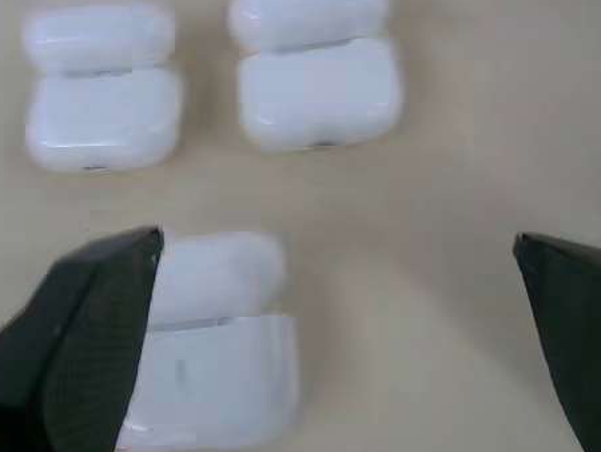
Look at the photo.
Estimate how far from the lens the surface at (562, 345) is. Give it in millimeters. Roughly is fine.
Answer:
84
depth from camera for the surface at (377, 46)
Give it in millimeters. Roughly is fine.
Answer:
166
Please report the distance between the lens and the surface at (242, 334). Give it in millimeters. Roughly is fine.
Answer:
129
